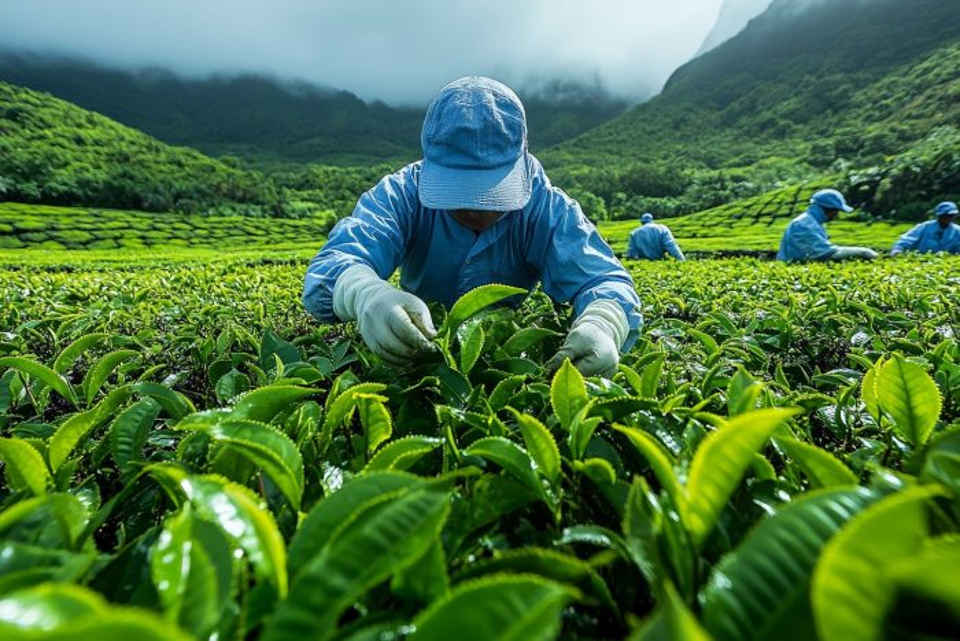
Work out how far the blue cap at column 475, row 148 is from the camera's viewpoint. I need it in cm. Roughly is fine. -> Around 106 cm.
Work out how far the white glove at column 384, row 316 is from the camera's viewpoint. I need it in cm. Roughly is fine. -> Around 81 cm.
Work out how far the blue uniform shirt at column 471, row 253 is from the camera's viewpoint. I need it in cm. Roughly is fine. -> Around 122 cm.
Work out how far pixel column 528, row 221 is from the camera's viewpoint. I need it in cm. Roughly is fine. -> Around 122 cm.
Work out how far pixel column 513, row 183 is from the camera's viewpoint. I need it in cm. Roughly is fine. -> Around 108 cm.
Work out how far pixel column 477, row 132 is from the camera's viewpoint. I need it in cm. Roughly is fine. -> Around 106 cm.
